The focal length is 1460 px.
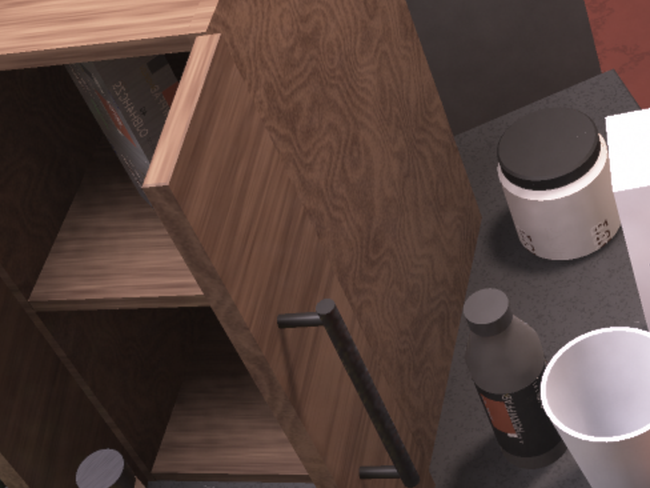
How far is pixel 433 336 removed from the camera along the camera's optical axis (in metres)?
1.079

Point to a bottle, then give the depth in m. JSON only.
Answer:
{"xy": [510, 380], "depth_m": 0.956}

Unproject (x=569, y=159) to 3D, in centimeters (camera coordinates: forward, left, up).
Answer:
(108.8, -18.3, 6.3)

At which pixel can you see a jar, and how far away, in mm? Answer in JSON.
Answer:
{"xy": [558, 183], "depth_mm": 1087}

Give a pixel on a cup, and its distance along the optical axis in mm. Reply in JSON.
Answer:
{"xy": [621, 402], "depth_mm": 992}

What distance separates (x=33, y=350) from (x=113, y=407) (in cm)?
10.8

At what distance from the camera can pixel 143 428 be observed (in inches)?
43.94

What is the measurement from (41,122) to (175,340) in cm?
24.0

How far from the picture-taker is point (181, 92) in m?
0.728

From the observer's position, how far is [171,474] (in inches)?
44.04

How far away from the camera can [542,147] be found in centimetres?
110.6

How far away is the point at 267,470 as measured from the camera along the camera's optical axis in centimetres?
108.9

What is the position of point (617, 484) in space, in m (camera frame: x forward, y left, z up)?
(0.943, -0.190, -0.156)

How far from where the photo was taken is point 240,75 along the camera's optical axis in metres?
0.773

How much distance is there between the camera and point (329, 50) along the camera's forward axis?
914 millimetres
